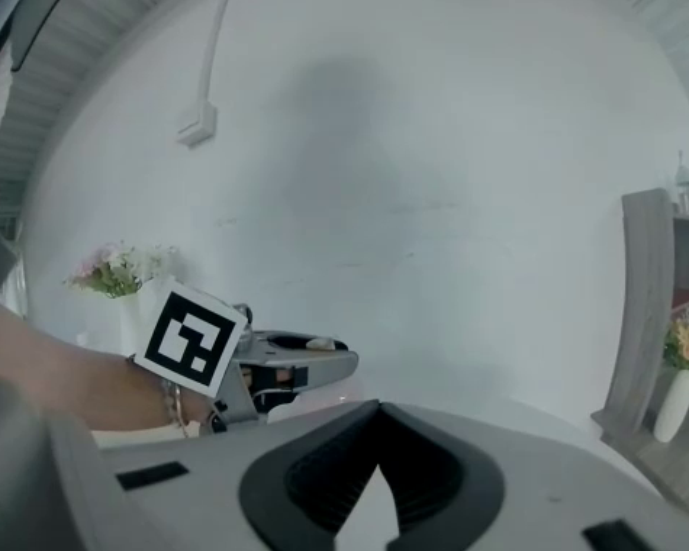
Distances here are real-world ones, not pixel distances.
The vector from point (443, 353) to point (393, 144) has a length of 432 mm.
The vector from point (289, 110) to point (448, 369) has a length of 656 mm.
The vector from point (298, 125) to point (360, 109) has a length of 133 mm.
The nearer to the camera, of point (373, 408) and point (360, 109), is point (373, 408).
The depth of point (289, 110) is 425 mm.
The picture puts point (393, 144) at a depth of 390 mm.
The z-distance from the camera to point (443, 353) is 400 mm.
